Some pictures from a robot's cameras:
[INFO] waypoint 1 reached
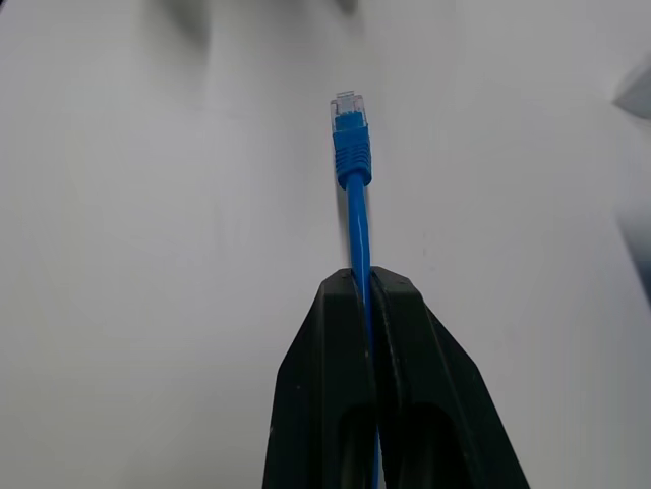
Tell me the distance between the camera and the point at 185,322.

I'd estimate 10.9 cm.

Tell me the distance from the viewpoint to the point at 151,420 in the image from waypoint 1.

It's 9.7 cm away.

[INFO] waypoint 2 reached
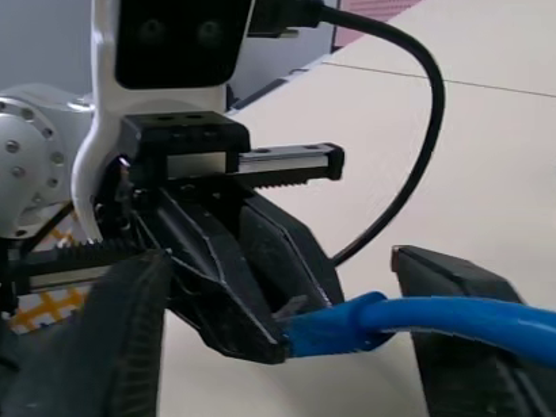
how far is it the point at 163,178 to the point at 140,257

About 7.1 cm, straight-line.

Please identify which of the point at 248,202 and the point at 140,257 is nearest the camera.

Pretty sure it's the point at 140,257.

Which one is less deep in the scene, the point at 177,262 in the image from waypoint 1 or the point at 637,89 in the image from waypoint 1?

Going with the point at 177,262 in the image from waypoint 1.

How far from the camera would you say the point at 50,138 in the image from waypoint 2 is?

It's 22.5 cm away.

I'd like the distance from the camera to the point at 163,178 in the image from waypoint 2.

15.6 cm.

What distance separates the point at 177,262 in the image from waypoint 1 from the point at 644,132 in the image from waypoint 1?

About 20.0 cm.

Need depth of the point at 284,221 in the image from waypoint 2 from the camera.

Around 13.7 cm.

